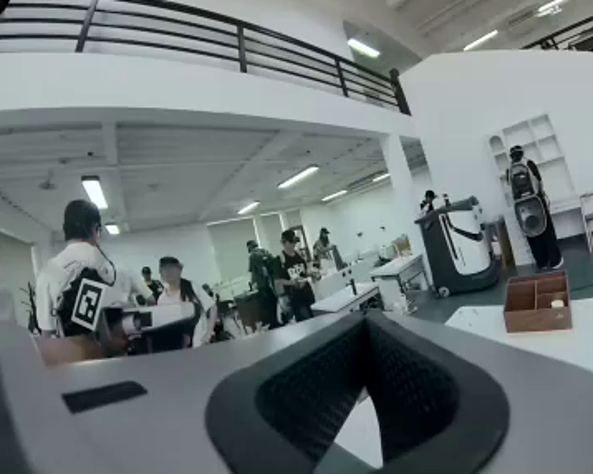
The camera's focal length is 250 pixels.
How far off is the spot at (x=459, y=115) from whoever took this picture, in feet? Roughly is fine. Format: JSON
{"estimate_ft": 10}
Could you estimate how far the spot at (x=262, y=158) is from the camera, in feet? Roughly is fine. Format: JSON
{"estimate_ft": 12}
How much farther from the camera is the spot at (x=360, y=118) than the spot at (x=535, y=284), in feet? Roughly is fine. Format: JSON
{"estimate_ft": 8}
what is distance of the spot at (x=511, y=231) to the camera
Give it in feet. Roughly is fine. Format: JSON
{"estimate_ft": 8}
